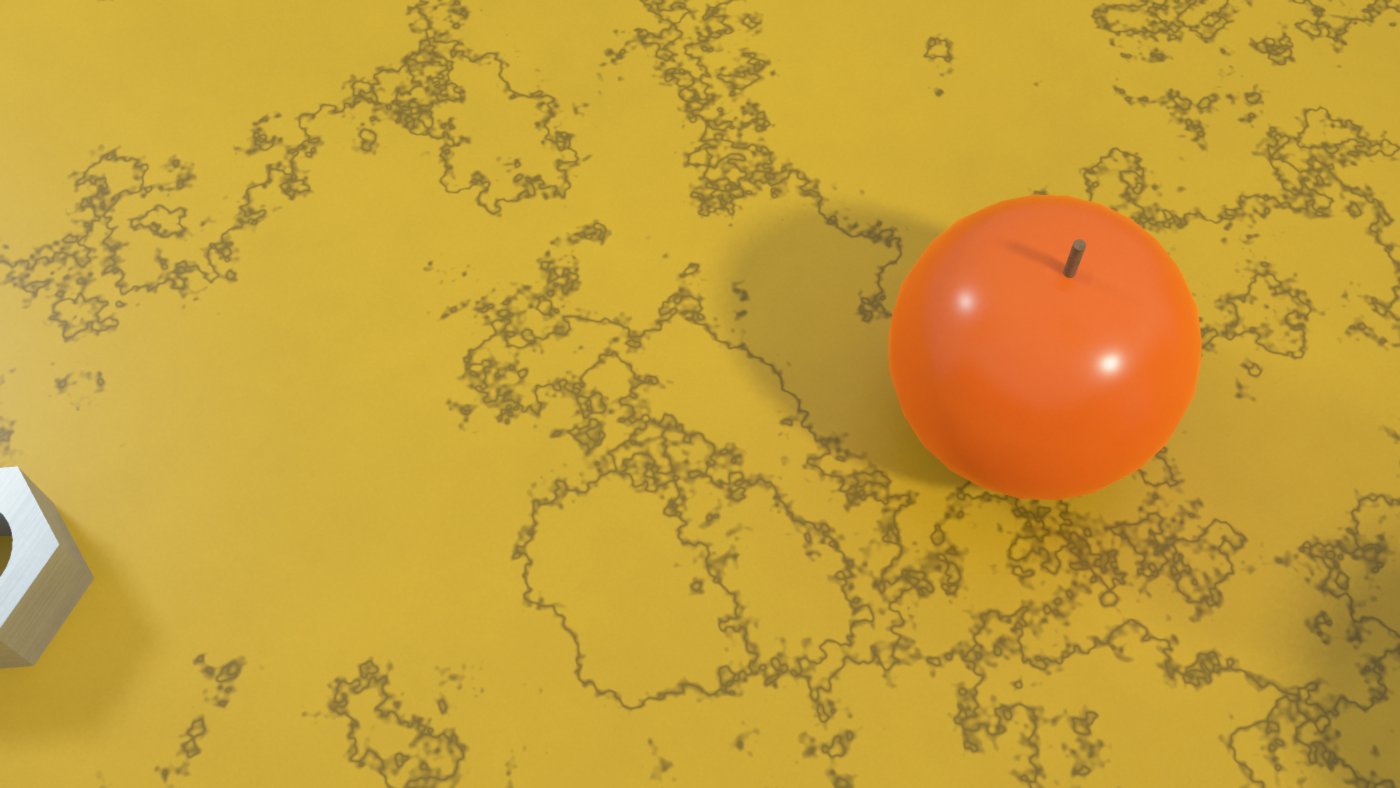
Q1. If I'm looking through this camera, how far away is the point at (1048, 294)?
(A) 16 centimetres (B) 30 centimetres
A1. (B)

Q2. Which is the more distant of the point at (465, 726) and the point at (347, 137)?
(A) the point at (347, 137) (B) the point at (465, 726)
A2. (A)

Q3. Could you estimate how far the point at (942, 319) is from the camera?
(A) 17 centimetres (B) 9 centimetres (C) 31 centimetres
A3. (C)

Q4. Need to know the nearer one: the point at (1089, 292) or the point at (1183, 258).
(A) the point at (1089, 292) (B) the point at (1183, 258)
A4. (A)

